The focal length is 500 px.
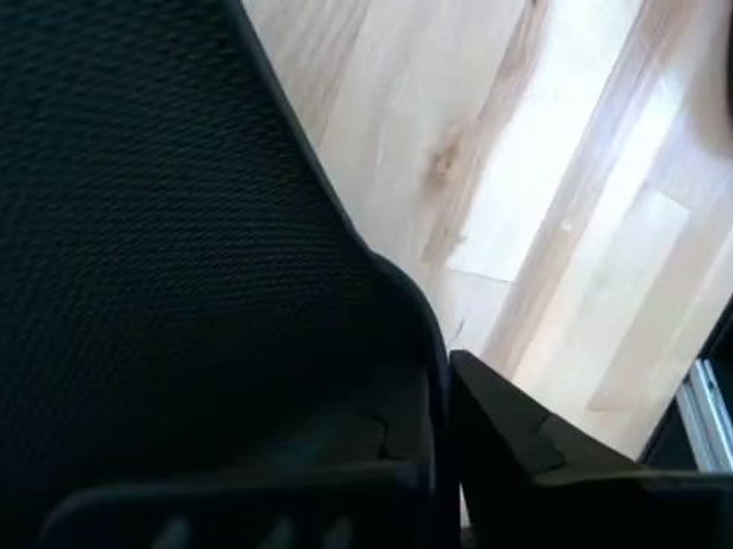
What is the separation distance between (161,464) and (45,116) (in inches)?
3.61

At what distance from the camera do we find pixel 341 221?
13.4 cm

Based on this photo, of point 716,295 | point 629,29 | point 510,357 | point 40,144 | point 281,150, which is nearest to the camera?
point 40,144

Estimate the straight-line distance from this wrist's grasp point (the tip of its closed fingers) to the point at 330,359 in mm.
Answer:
46

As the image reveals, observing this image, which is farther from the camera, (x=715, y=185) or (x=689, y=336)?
(x=689, y=336)

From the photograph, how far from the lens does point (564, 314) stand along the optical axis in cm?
20.3

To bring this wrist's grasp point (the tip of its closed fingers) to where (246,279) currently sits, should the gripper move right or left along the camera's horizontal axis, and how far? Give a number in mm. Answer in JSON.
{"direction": "left", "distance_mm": 47}

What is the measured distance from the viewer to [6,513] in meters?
0.125

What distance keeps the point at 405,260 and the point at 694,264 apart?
0.566 feet

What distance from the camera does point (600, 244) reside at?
7.67 inches

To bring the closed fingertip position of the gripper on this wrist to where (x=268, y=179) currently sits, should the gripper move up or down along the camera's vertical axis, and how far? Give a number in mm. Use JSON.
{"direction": "up", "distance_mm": 43}

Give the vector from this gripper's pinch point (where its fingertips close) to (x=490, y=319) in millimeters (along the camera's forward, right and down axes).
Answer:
(75, 31, -3)

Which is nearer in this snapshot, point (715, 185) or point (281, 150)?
point (281, 150)

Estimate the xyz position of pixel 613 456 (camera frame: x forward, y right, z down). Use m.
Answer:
(0.060, 0.031, 0.023)

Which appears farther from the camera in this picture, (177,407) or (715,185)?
(715,185)

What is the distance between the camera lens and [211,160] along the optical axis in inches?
4.51

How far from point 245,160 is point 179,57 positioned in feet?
0.082

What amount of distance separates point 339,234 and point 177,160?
0.044 m

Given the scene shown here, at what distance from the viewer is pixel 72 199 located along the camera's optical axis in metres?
0.106

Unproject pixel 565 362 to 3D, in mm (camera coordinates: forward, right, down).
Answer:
(219, 91, 40)

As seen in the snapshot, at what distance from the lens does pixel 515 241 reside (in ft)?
0.564

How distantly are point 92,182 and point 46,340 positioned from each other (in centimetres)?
3.8

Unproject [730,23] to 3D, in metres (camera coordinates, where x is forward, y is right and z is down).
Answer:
(0.176, 0.136, -0.094)

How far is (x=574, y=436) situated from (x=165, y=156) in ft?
0.319

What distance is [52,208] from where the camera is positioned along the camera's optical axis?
105 mm

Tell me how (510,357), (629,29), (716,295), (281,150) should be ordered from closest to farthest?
(281,150)
(629,29)
(510,357)
(716,295)

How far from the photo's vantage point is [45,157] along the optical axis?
0.331ft
